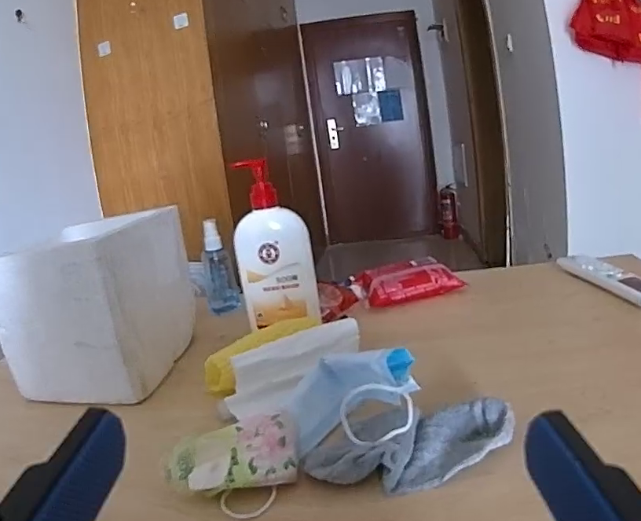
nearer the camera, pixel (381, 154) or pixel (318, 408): pixel (318, 408)
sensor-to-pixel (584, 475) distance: 8 centimetres
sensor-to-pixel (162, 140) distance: 180 centimetres
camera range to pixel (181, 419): 38 centimetres
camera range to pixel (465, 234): 380 centimetres
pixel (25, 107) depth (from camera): 141 centimetres
